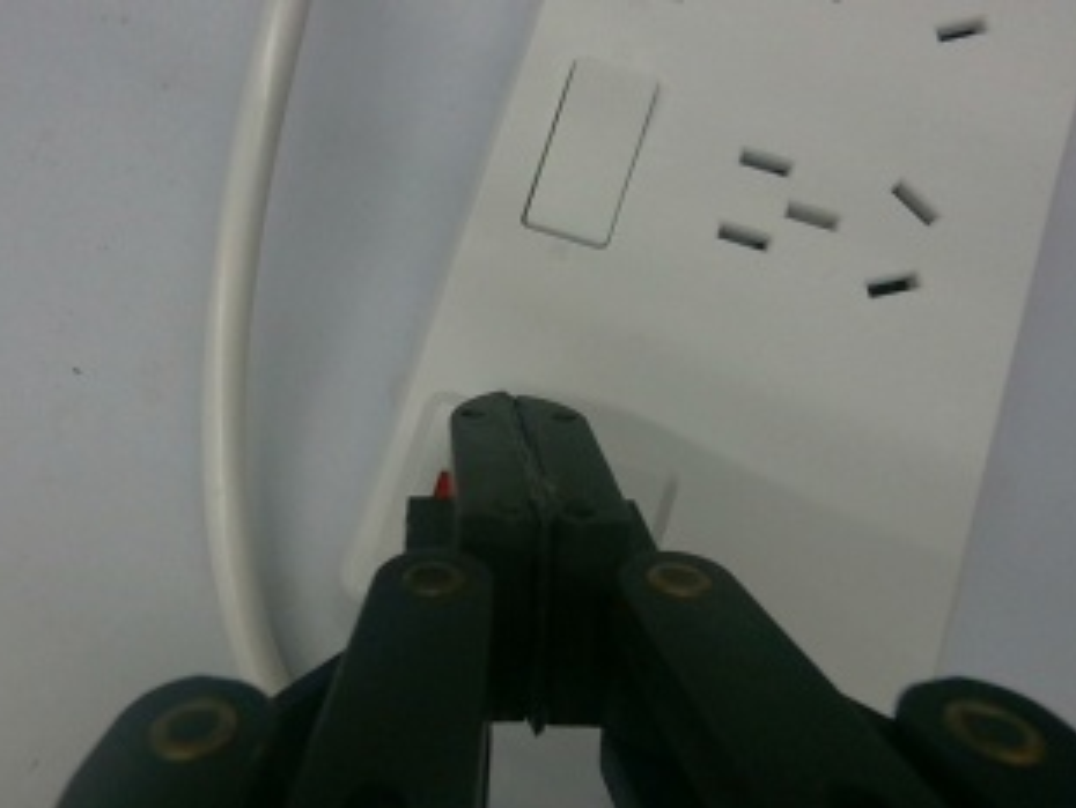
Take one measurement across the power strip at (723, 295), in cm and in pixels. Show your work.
Real size ~ 8.3 cm
Edge pixels: (465, 231), (1007, 366)
Size in the image = sqrt((1007 - 465)**2 + (366 - 231)**2) = 559 px
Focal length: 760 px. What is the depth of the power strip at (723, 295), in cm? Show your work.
Depth = focal length * real size / size in the image = 760 * 8.3 / 559 = 11.3 cm
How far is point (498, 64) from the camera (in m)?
0.148
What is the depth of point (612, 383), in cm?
11.2
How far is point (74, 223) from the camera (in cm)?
14.7
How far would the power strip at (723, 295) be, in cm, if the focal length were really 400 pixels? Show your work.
Depth = focal length * real size / size in the image = 400 * 8.3 / 559 = 5.9 cm
